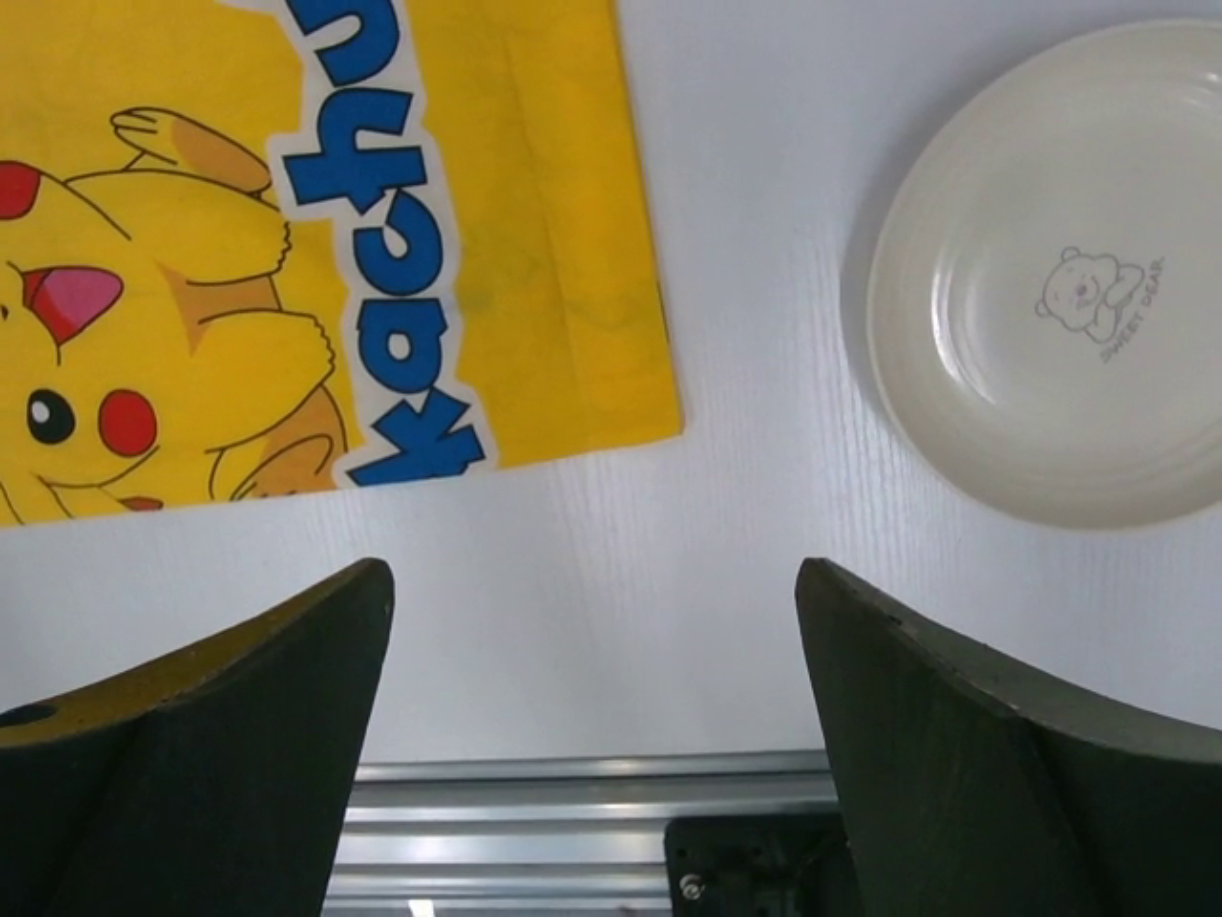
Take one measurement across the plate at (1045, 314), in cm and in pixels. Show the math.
Real size ≈ 18.8 cm
Edges: (1044, 54), (1044, 522)
Size in pixels = 522 - 54 = 468 px
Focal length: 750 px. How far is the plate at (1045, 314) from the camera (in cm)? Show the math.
Distance = focal length × real size / size in pixels = 750 × 18.8 / 468 = 30.1 cm
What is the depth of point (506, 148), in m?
0.328
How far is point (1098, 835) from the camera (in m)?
0.060
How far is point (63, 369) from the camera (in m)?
0.382
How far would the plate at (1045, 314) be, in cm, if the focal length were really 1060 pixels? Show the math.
Distance = focal length × real size / size in pixels = 1060 × 18.8 / 468 = 42.6 cm
